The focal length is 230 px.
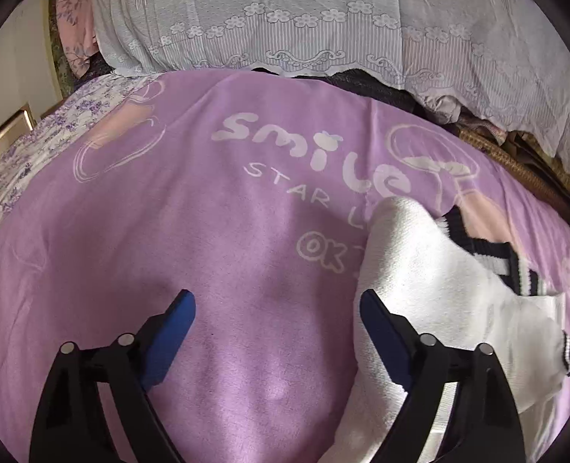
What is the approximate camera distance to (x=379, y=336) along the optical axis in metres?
0.088

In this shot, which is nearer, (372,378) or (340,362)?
(372,378)

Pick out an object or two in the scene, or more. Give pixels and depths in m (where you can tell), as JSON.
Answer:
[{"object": "white lace cover", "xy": [317, 24]}, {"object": "lilac blanket", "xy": [204, 248], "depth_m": 0.155}]

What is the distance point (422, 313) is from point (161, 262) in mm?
179

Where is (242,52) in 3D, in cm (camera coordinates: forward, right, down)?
(43.0, -9.9, -43.6)

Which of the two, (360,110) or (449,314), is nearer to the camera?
(449,314)

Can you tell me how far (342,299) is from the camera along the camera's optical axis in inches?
5.88

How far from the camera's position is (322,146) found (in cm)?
25.5

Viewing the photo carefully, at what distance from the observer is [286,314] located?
0.459 ft

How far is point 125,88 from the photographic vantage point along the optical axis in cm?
42.2

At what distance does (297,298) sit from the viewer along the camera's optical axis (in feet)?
0.484

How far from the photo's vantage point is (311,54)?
1.325 ft

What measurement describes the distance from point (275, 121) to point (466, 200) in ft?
0.879

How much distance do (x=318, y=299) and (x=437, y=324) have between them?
0.085 metres

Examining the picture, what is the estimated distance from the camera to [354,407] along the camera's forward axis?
9.7 cm

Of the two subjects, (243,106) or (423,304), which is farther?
(243,106)

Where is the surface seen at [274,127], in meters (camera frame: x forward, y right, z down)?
(0.262, -0.012, -0.127)
